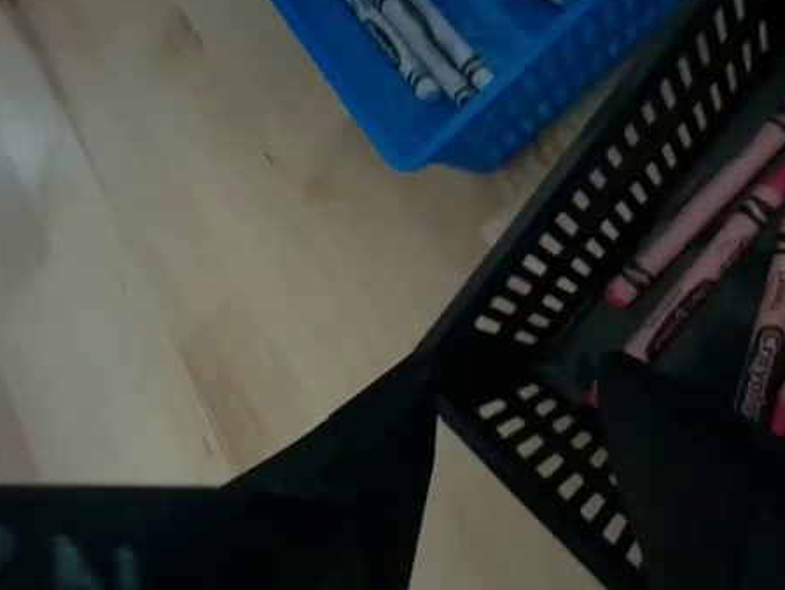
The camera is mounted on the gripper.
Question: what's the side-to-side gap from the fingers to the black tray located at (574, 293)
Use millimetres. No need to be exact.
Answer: 20 mm to the right.

